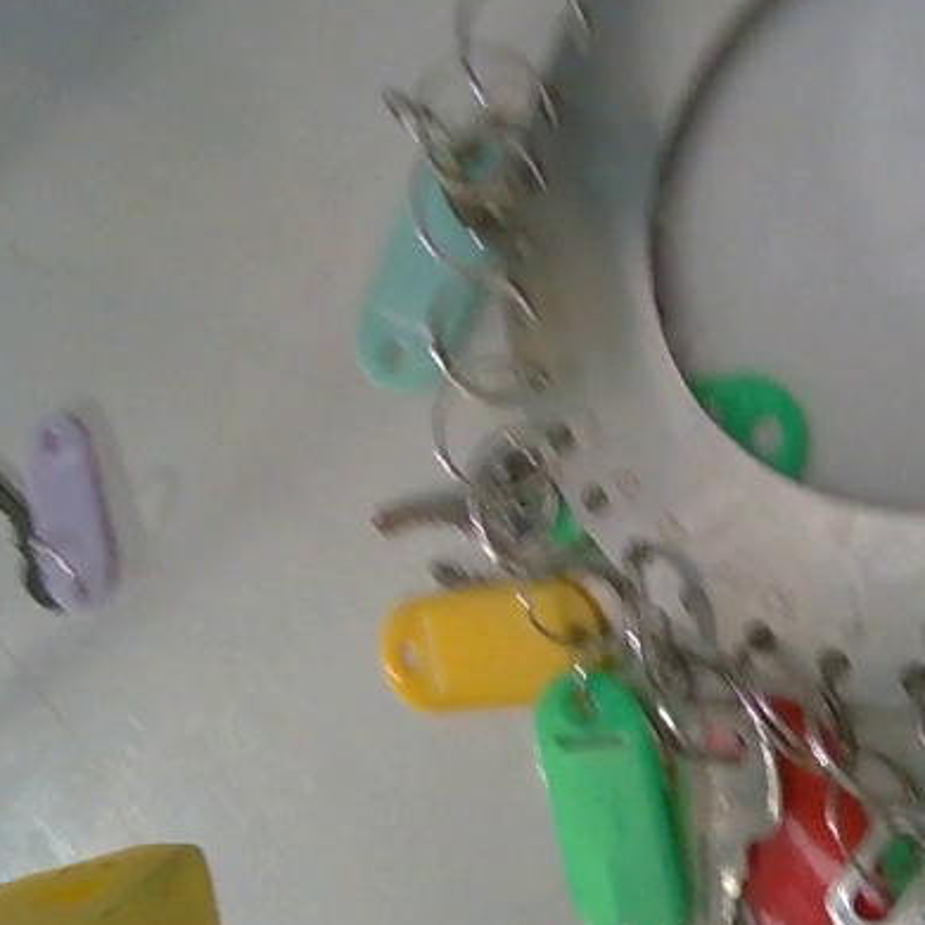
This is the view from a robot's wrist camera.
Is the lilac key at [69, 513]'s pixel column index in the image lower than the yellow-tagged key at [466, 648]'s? yes
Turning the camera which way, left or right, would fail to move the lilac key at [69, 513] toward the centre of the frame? right
